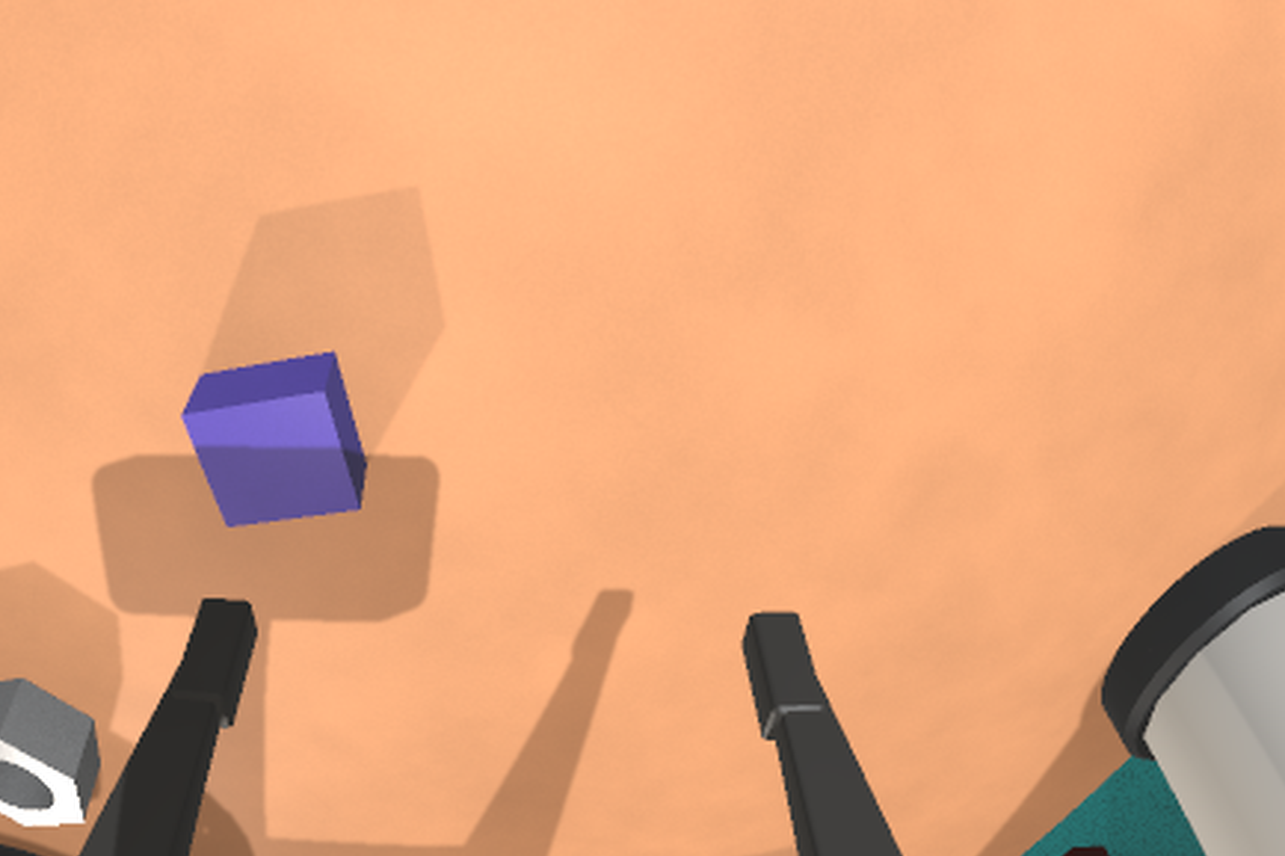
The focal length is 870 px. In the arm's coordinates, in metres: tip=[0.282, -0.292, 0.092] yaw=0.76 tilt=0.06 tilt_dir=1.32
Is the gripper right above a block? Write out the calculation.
Block: pixel (276, 439)
Spot straight below the gripper: (490, 425)
Offset right in the picture ≈ -0.036 m
Offset up in the picture ≈ 0.006 m
Picture right, in the arm's axes = (cos(yaw), sin(yaw)) = (cos(0.76), sin(0.76)) = (0.725, 0.689)
Picture up, in the arm's axes = (-sin(yaw), cos(yaw)) = (-0.689, 0.725)
Move = offset right × picture right + offset up × picture up = -0.036 × (0.725, 0.689) + 0.006 × (-0.689, 0.725) = (-0.030, -0.020) m
New position = tip + move = (0.282, -0.292) + (-0.030, -0.020) = (0.252, -0.312) m
Distance to move = √((-0.030)² + (-0.020)²) = 0.036 m
Lined up (within 0.02 m)? 0.036 ≥ 0.02, so no
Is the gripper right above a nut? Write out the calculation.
Nut: pixel (31, 741)
Spot straight below the gripper: (490, 425)
Offset right in the picture ≈ -0.115 m
Offset up in the picture ≈ -0.081 m
Picture right, in the arm's axes = (cos(yaw), sin(yaw)) = (cos(0.76), sin(0.76)) = (0.725, 0.689)
Picture up, in the arm's axes = (-sin(yaw), cos(yaw)) = (-0.689, 0.725)
Move = offset right × picture right + offset up × picture up = -0.115 × (0.725, 0.689) + (-0.081) × (-0.689, 0.725) = (-0.028, -0.138) m
New position = tip + move = (0.282, -0.292) + (-0.028, -0.138) = (0.254, -0.430) m
Distance to move = √((-0.028)² + (-0.138)²) = 0.141 m
Lined up (within 0.02 m)? 0.141 ≥ 0.02, so no
